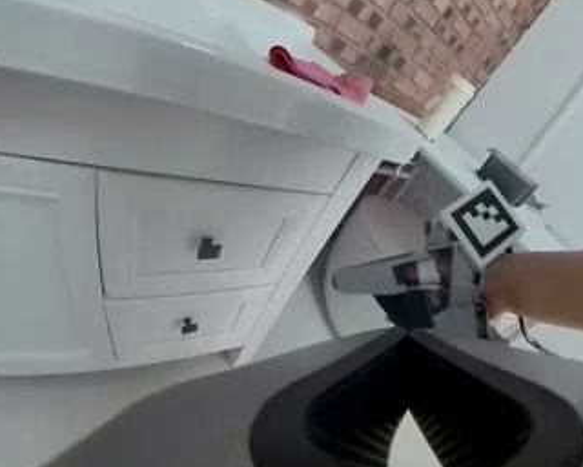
Q1. At what distance from the camera does the spot at <306, 33> appear, in centimetres? Number only.
A1. 60.7

Q2. quick q: the spot at <341, 155> under 20 cm from the cam?
A2. nope

Q3. depth of the spot at <272, 143>
I need it in centimetres. Number only.
A3. 31.5

Q4. is the spot at <399, 278> nearer to camera compared to the spot at <188, 170>
A4. yep

Q5. How far do you reckon the spot at <341, 155> is from the drawers at <203, 249>, in centimetres? Number only.
A5. 22.7

Q6. From the camera, how far is the drawers at <203, 249>, in centimetres? Number only.
A6. 40.0

Q7. The spot at <554, 194>: how much farther than the spot at <494, 219>, in centimetres? Number only.
A7. 52.8

